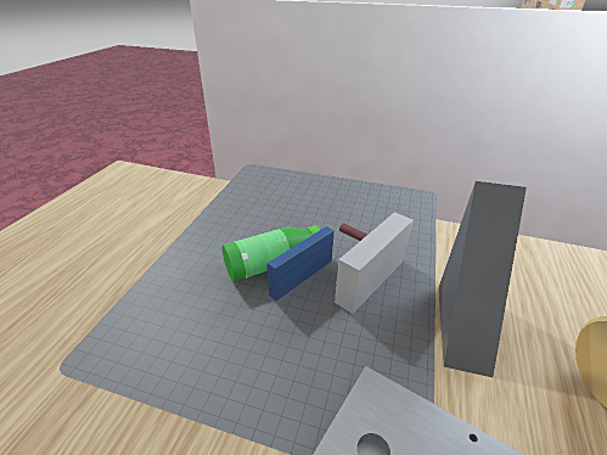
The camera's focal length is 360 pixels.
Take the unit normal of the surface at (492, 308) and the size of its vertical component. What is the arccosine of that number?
53°
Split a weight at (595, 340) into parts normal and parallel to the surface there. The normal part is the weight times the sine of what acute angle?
0°
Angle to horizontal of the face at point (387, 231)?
1°
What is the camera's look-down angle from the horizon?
37°
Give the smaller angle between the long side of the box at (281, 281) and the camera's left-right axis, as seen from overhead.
46°
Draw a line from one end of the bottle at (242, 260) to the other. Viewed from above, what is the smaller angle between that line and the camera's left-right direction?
27°
